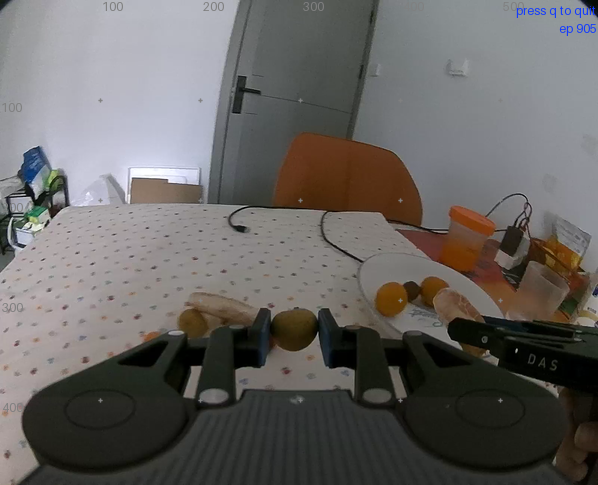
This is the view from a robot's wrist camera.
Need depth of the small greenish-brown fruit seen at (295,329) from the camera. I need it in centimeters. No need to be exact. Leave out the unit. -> 14
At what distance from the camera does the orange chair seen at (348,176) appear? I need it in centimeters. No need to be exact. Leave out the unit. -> 81
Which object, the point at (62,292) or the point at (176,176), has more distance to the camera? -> point at (176,176)
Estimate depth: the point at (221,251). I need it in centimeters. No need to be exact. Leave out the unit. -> 38
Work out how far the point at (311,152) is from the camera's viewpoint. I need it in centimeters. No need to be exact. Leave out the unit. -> 74
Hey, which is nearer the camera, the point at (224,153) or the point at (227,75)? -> point at (227,75)
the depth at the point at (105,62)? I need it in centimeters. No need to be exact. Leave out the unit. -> 105
